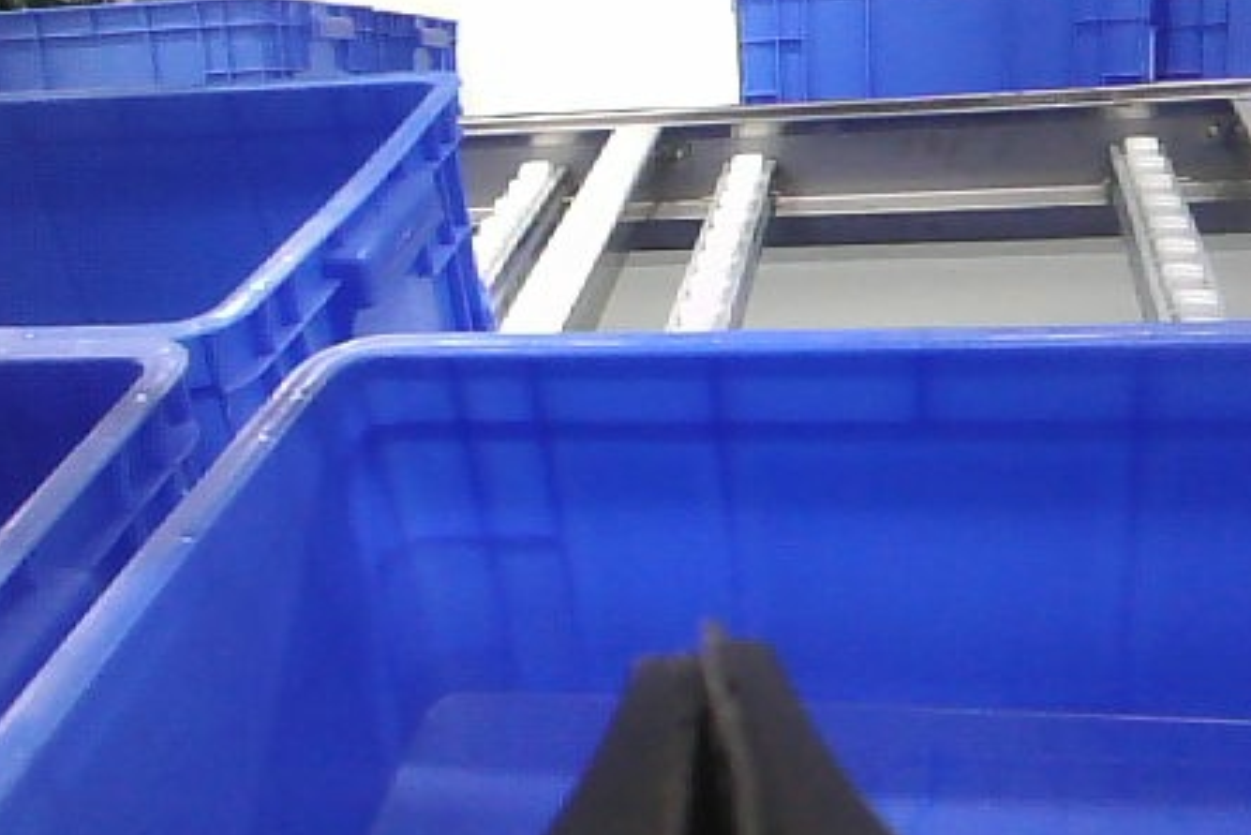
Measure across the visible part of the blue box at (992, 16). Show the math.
Physical size ≈ 42.2 cm
Edges: (739, 32), (1152, 7)
Size in pixels = sqrt((1152 - 739)^2 + (32 - 7)^2) = 414 px
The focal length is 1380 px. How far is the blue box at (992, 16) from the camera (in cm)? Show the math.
Depth = focal length * physical size / size in pixels = 1380 * 42.2 / 414 = 140.7 cm
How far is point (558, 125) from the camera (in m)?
1.16
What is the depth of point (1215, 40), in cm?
170.9
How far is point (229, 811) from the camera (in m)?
0.41
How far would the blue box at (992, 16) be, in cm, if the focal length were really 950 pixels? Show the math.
Depth = focal length * physical size / size in pixels = 950 * 42.2 / 414 = 96.8 cm
